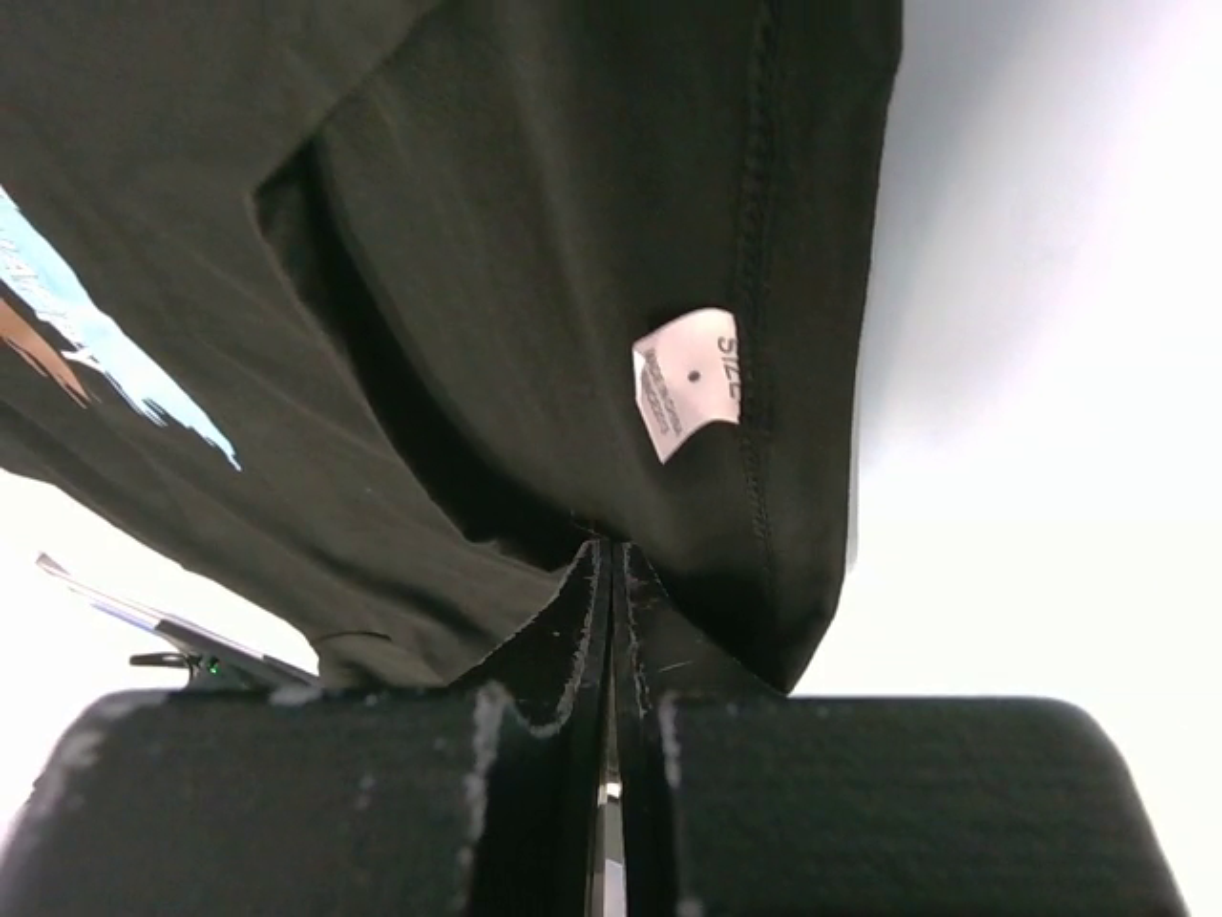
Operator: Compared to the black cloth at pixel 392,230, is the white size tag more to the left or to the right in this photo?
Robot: right
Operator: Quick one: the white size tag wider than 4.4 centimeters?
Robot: no
